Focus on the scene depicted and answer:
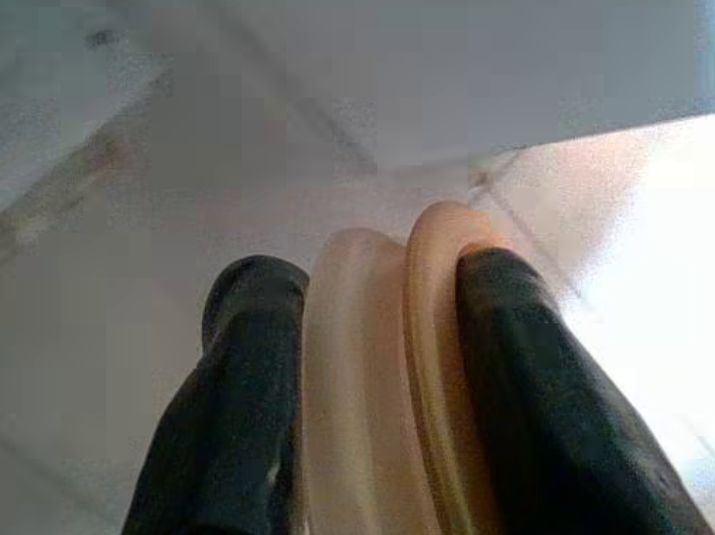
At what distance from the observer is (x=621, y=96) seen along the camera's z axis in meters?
0.274

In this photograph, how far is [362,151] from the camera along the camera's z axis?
66.6 cm

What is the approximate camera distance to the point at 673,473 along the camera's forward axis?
0.058 meters

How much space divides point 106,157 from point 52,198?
0.068 metres

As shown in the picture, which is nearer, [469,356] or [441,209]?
[469,356]

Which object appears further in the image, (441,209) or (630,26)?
(630,26)

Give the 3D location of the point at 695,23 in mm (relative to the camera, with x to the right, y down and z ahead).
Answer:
(125, -91, 213)

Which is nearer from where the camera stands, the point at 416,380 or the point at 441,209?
the point at 416,380

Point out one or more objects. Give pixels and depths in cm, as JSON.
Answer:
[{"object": "orange-lidded jar", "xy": [375, 438], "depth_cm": 6.6}]

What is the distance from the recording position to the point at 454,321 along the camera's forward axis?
79mm

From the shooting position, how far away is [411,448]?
0.066m

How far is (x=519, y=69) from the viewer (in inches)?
12.50

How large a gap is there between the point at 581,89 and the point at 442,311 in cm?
25.4

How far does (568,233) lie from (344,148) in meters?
0.326

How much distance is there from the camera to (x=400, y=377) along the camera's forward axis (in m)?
0.072

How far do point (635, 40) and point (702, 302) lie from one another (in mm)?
729

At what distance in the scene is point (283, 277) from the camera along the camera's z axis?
0.278ft

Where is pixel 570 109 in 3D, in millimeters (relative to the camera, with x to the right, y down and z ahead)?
(115, -86, 312)
